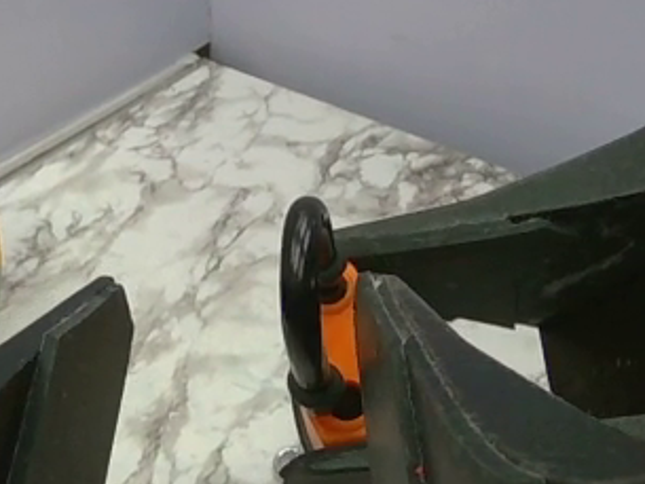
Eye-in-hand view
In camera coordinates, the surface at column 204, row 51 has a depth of 1.006 metres.
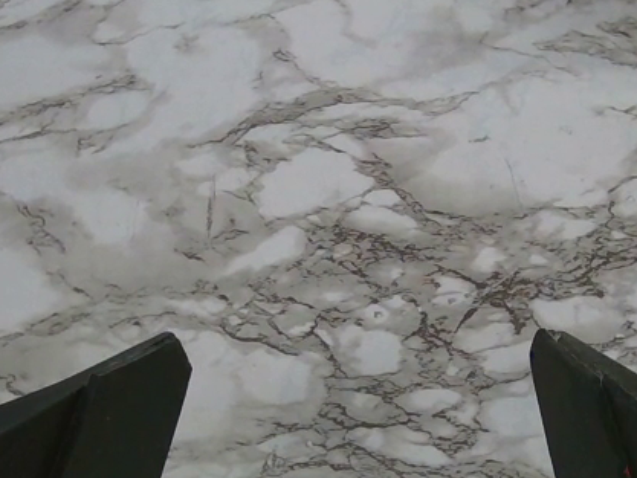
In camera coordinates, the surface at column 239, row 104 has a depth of 0.345 metres.
